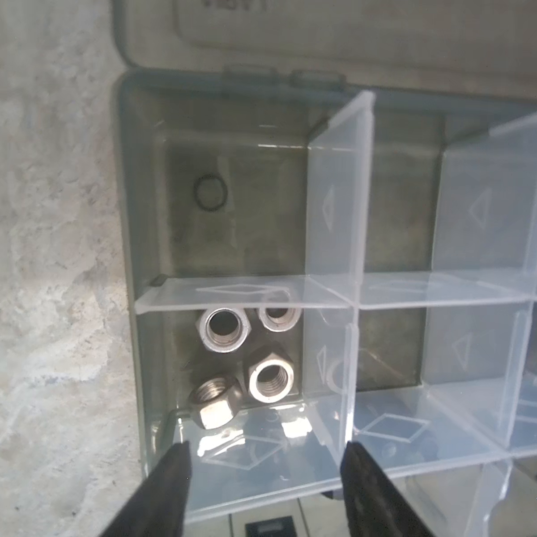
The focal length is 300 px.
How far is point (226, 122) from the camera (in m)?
0.130
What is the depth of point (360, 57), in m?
0.144
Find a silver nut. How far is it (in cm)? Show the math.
Position in the image: (218, 398)
Edge pixels: (191, 416), (241, 388)
Apparent span = sqrt((241 - 191)^2 + (416 - 388)^2) = 57 px
Real span: about 2.7 cm
Depth = focal length * real span / apparent span = 300 * 2.7 / 57 = 14.2 cm
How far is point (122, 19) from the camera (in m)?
0.126
